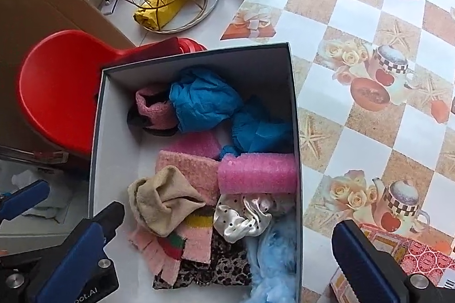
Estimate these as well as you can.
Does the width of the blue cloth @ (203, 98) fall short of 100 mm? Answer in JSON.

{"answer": true}

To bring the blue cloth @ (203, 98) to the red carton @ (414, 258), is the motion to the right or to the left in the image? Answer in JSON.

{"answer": "right"}

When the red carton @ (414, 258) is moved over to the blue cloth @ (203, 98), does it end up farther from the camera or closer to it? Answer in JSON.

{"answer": "farther"}

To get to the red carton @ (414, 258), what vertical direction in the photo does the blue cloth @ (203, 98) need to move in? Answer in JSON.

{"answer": "down"}

